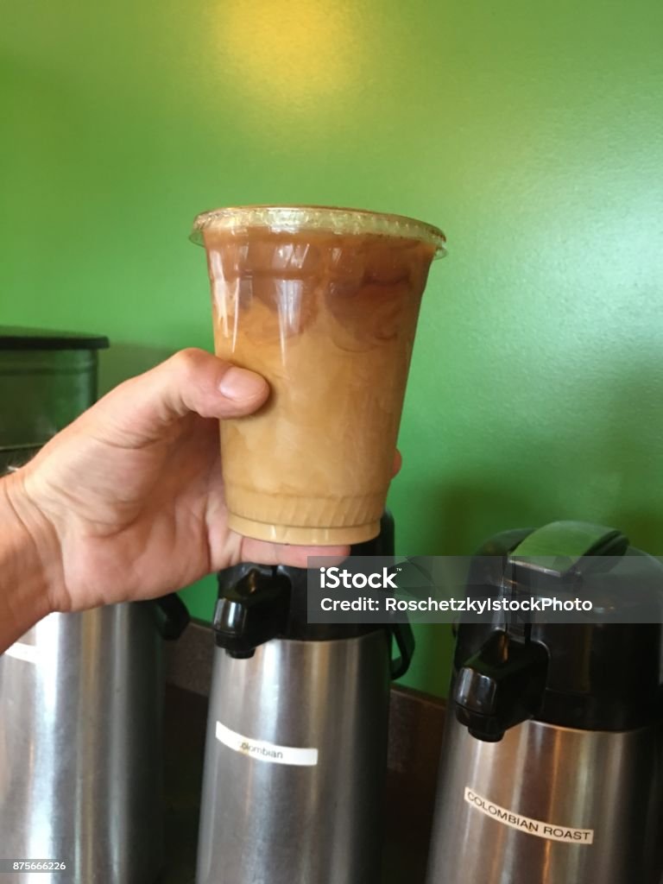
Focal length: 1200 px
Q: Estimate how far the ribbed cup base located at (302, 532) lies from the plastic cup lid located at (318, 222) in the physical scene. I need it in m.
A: Around 0.127 m.
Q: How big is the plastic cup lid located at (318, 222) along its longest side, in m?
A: Estimated 0.095 m.
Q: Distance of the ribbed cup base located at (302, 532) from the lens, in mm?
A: Its depth is about 495 mm.
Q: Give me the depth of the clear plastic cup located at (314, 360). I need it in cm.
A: I'd estimate 47.5 cm.
